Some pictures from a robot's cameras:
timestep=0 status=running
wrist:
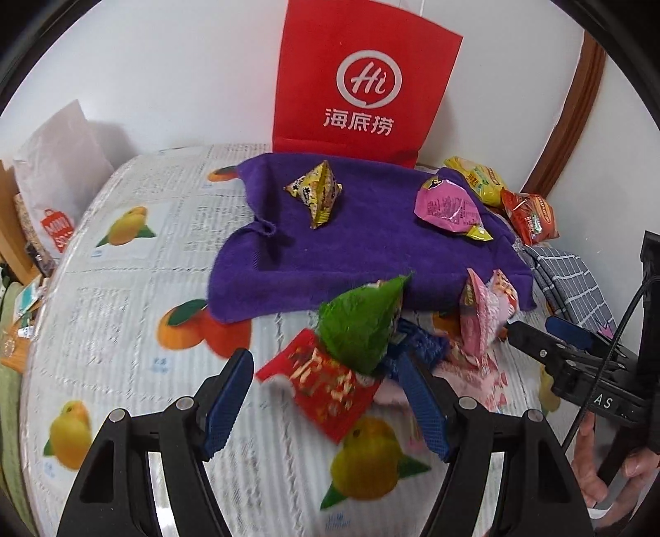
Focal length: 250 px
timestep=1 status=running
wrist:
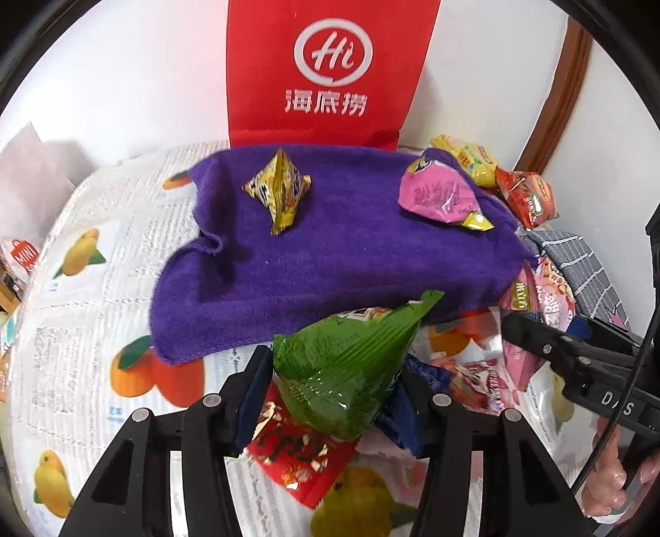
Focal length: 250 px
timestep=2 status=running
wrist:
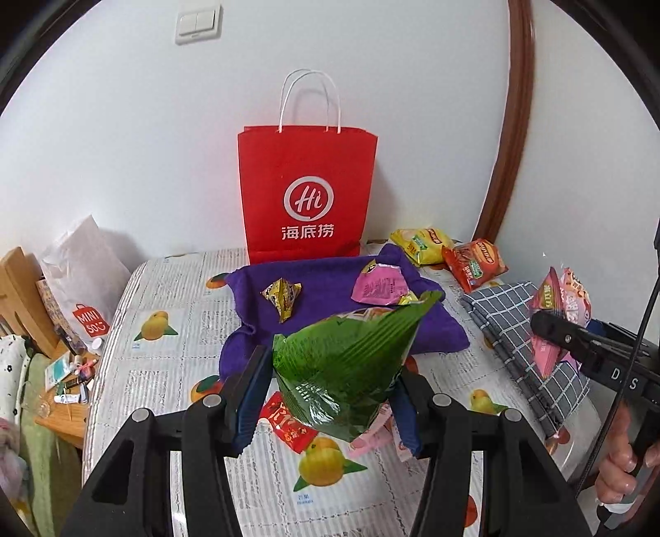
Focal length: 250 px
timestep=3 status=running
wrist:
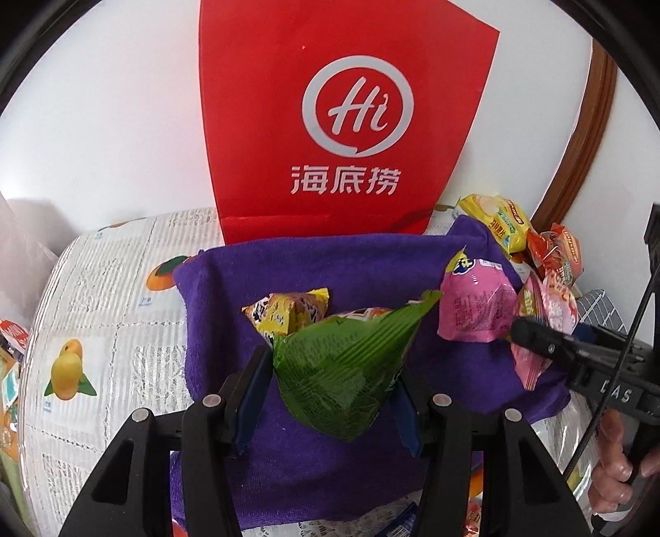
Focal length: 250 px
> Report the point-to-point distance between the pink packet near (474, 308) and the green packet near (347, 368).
around 16.4 cm
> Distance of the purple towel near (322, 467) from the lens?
around 13.6 cm
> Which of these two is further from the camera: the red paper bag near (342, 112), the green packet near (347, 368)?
the red paper bag
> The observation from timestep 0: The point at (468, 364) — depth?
around 16.7 cm
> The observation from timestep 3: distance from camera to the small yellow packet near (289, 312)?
around 13.7 cm
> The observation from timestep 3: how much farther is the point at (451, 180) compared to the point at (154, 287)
around 14.4 cm
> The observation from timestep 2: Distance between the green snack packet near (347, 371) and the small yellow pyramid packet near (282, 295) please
around 30.8 cm
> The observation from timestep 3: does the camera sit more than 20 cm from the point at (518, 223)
yes
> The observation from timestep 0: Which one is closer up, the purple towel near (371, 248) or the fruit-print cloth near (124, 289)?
the fruit-print cloth
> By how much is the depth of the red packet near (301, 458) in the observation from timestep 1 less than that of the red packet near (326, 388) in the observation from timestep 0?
4.5 cm
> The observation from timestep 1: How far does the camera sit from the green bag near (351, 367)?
around 7.7 cm
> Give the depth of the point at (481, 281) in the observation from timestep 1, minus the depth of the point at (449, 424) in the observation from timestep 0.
11.7 cm
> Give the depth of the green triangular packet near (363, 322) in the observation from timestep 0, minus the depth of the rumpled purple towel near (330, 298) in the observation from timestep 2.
-29.1 cm
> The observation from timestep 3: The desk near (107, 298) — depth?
around 19.4 cm
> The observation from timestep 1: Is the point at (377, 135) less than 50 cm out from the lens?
yes
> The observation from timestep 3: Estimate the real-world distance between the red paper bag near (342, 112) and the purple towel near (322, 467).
around 24.3 cm
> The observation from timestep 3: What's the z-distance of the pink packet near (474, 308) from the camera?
around 19.0 cm
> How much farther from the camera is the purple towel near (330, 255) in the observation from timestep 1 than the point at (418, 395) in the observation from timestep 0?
12.4 cm
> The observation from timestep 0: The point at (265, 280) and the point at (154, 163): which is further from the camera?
the point at (154, 163)
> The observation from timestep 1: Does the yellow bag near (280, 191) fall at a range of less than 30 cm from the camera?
yes
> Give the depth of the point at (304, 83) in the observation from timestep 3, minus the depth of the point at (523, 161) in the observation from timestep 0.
-33.6 cm
